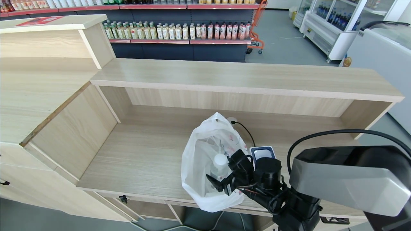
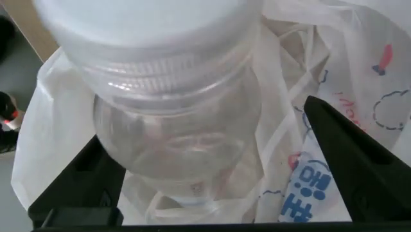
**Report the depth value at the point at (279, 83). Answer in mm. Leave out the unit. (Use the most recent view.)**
227

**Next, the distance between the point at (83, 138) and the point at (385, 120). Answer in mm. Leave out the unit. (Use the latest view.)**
233

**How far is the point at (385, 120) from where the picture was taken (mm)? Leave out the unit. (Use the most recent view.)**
152

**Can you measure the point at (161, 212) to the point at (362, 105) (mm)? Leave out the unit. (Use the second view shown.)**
198

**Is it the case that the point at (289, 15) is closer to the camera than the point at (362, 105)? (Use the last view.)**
no

